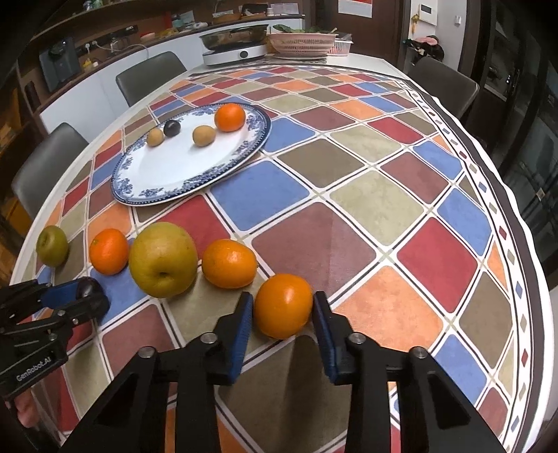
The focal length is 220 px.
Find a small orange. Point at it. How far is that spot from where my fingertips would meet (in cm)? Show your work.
Where the fingertips would meet: at (284, 299), depth ≈ 12.9 cm
Small orange: at (283, 306), depth ≈ 10.3 cm
Forward = object depth − fingertip depth = 10.3 − 12.9 = -2.6 cm
Right of the fingertips ≈ 0.0 cm
Down from the fingertips ≈ -0.4 cm
Straight-line distance = √(forward² + right² + down²) = √((-2.6)² + 0.0² + (-0.4)²) = 2.6 cm
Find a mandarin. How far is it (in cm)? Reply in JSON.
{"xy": [109, 252], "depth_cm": 12.8}
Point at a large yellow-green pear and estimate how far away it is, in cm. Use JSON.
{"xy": [163, 260], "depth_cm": 10.6}
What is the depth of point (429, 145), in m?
0.227
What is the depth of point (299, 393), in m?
0.100
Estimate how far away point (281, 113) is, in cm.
26.9
